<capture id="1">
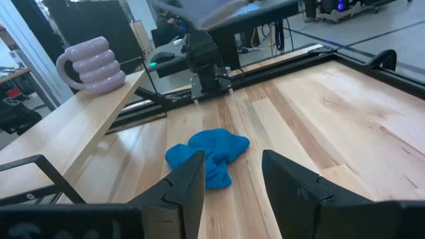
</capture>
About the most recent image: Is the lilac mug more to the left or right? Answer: Left.
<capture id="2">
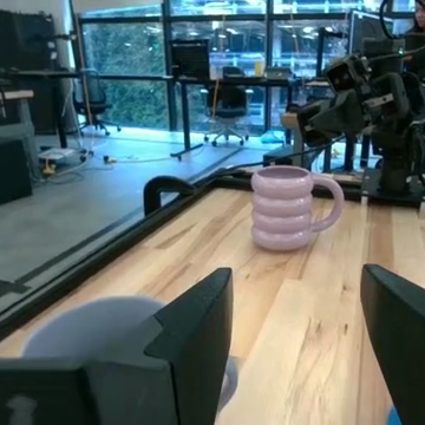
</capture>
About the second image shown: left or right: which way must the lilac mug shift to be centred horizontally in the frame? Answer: Left.
